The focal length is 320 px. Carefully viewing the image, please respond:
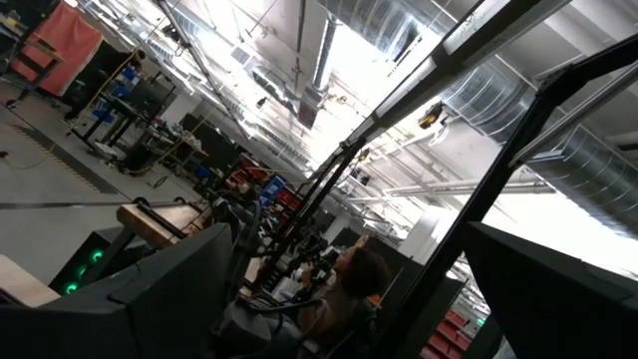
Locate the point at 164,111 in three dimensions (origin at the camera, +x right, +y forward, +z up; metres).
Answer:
(-2.672, 5.497, 1.217)

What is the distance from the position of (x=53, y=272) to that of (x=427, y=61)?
283.0 cm

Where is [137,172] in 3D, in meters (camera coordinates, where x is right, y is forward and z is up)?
(-3.030, 5.284, 0.170)

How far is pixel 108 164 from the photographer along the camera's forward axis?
5019 mm

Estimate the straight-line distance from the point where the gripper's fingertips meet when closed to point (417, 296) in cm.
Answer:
59.3

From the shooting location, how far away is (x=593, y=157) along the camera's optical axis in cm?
219.4

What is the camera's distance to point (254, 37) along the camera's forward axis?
485.4 centimetres

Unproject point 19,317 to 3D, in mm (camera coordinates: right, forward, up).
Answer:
(-37, 40, -17)

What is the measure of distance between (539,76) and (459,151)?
1755 millimetres

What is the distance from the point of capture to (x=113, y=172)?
485.5 centimetres

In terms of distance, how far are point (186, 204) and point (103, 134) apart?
154.37 inches

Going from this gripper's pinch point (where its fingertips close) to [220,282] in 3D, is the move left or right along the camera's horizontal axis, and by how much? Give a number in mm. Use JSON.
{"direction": "left", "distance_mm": 41}

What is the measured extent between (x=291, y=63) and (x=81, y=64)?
325.5 cm

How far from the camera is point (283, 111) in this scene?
564.4cm

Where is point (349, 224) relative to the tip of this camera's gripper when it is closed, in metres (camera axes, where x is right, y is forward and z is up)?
(0.486, 5.583, -0.728)

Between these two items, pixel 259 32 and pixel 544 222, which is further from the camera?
pixel 259 32

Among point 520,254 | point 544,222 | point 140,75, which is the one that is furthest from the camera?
point 140,75

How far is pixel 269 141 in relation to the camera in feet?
18.596

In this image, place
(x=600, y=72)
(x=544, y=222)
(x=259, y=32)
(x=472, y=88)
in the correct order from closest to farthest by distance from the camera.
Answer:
(x=600, y=72) → (x=472, y=88) → (x=544, y=222) → (x=259, y=32)

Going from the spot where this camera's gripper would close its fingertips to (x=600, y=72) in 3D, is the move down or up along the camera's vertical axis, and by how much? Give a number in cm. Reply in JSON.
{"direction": "up", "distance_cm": 22.4}

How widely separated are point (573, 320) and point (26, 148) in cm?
496.7

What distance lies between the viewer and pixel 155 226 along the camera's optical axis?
1.596 m

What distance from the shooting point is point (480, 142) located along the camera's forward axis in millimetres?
3544

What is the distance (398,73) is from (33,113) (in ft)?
17.761

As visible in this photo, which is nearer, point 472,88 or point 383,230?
point 472,88

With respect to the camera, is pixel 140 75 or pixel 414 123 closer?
pixel 414 123

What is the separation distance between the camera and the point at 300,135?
565.6cm
